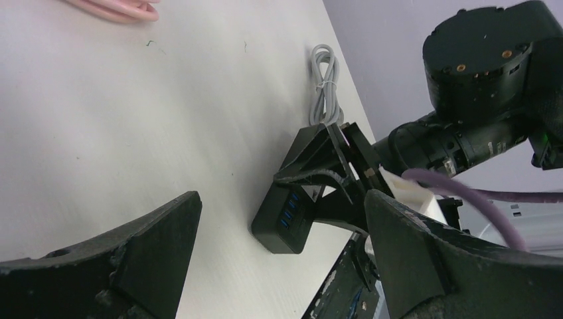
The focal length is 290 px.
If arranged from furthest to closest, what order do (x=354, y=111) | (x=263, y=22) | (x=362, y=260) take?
(x=354, y=111) > (x=362, y=260) > (x=263, y=22)

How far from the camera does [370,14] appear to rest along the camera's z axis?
2.238 feet

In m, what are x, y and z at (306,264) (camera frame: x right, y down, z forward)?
(0.024, 0.123, 0.340)

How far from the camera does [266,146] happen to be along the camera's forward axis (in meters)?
0.34

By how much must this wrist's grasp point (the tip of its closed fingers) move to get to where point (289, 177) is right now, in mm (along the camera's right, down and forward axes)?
(6, -2, 137)

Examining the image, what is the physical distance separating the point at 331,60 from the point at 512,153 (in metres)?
0.48

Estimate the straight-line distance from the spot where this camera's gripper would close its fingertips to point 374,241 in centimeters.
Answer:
5.0

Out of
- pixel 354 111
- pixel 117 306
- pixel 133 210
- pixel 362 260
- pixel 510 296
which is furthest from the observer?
pixel 354 111

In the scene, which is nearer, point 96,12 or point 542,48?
point 542,48

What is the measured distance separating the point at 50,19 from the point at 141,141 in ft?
0.31

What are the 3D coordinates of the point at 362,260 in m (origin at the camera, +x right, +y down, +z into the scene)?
(0.118, 0.154, 0.440)

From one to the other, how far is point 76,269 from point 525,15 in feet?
0.77

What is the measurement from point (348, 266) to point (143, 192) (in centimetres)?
31.4

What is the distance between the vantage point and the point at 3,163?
0.497 feet

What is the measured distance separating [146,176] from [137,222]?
0.12 m

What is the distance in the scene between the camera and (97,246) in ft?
0.26

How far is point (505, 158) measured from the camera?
0.64 metres

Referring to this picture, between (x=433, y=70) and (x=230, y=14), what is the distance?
26.7 cm

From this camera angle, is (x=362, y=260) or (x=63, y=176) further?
(x=362, y=260)

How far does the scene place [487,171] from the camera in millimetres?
669

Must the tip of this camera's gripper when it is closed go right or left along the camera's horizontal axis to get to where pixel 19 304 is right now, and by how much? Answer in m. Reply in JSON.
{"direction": "left", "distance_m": 0.046}

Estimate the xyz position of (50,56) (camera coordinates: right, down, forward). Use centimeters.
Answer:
(-15.1, -6.6, 18.2)

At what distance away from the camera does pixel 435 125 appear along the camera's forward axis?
22.4cm

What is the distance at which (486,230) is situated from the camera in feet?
1.33

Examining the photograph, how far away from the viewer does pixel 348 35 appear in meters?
0.72

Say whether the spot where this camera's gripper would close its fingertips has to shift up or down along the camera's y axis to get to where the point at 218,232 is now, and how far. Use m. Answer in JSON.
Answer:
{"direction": "down", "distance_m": 0.044}

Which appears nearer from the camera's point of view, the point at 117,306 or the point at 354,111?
the point at 117,306
